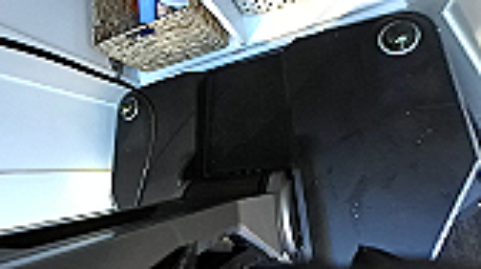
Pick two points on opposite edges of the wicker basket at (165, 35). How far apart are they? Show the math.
True span ≈ 36.3 cm
Endpoints: (95, 35), (227, 35)
Span in the image = 227 - 95 = 132 px
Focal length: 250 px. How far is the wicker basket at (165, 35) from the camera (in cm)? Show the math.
Distance from the camera = focal length × true span / span in the image = 250 × 36.3 / 132 = 68.8 cm
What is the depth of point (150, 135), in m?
0.560
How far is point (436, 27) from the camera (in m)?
0.365
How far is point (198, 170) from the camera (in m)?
0.490
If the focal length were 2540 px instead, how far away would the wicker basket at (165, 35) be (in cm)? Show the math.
Distance from the camera = focal length × true span / span in the image = 2540 × 36.3 / 132 = 698.5 cm
